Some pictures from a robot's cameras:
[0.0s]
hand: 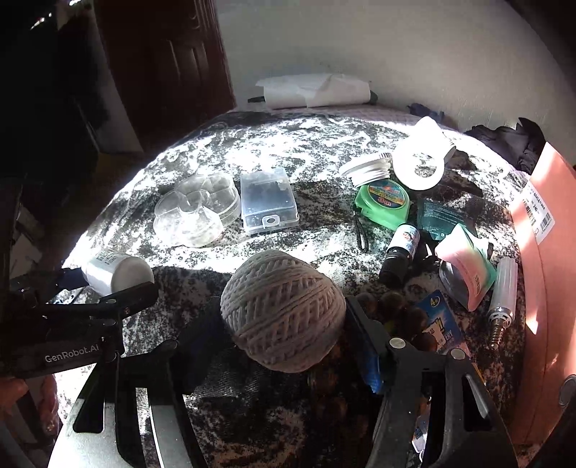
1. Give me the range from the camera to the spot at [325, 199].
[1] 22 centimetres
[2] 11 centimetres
1
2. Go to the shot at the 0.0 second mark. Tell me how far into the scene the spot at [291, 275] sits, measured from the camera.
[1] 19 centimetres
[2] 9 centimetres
2
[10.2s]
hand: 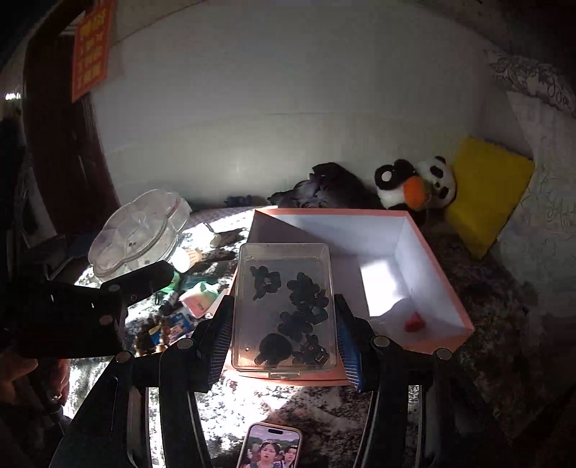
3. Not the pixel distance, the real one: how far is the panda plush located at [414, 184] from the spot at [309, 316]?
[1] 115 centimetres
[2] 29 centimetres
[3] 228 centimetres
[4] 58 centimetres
4
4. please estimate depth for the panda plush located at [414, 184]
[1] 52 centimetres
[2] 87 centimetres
1
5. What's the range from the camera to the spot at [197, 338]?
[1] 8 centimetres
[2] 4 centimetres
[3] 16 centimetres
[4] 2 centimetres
1
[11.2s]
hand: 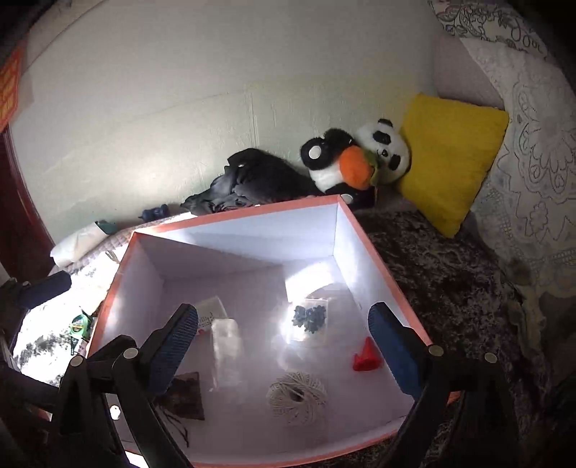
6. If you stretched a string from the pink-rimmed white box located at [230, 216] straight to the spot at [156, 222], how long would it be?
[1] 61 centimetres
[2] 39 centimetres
2
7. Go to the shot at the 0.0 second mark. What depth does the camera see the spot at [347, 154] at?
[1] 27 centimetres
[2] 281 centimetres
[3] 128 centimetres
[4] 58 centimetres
1
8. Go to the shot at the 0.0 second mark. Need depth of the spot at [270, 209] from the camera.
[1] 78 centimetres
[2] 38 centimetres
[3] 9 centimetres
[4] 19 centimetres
4
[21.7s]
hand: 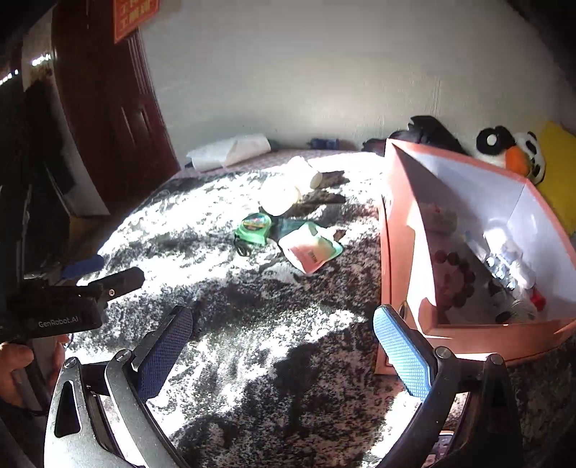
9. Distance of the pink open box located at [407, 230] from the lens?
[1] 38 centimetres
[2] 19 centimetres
2
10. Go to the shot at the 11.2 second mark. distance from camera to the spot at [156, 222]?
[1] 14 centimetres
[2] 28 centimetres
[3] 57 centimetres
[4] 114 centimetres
3
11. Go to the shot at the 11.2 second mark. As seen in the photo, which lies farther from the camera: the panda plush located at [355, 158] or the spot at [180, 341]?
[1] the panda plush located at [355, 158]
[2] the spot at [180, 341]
1
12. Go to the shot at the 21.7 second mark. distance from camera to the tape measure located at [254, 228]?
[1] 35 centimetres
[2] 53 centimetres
1
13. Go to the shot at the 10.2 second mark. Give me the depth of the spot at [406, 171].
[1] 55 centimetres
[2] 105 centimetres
1
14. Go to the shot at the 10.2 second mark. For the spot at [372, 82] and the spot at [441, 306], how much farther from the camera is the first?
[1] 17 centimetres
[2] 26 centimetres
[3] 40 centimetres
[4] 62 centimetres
2
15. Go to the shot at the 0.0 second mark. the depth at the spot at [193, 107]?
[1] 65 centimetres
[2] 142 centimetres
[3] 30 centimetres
2
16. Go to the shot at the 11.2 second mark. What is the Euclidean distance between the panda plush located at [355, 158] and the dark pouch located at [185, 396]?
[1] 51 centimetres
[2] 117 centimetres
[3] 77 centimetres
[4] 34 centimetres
1
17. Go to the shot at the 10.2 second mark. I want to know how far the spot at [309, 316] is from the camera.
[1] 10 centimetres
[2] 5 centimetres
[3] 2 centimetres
1
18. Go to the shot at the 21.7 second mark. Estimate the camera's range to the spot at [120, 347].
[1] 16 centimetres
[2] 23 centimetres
2
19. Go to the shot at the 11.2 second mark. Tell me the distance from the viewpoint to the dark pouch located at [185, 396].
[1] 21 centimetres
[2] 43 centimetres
1
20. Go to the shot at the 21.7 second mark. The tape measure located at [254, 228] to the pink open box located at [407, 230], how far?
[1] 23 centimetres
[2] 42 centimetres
1
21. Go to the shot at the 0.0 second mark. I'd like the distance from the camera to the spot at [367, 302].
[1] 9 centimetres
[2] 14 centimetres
2
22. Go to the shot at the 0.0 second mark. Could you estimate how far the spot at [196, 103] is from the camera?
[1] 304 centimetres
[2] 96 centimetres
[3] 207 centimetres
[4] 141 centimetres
4
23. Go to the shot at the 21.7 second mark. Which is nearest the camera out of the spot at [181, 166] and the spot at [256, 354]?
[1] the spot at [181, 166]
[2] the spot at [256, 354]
2
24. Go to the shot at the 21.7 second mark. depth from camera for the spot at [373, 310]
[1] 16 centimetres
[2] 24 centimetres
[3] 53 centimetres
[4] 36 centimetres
2
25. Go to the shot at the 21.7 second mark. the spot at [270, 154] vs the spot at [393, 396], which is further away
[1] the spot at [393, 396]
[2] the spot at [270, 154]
2
